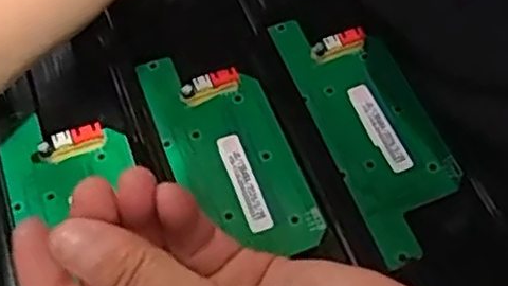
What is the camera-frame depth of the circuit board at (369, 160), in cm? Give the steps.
Edges: (292, 21), (414, 260)
Actual span parallel to the image plane ≈ 12.7 cm
Apparent span = √((414 − 292)² + (260 − 21)²) = 268 px
Focal length ≈ 690 px
Depth = focal length × actual span ÷ apparent span = 690 × 12.7 ÷ 268 = 32.7 cm
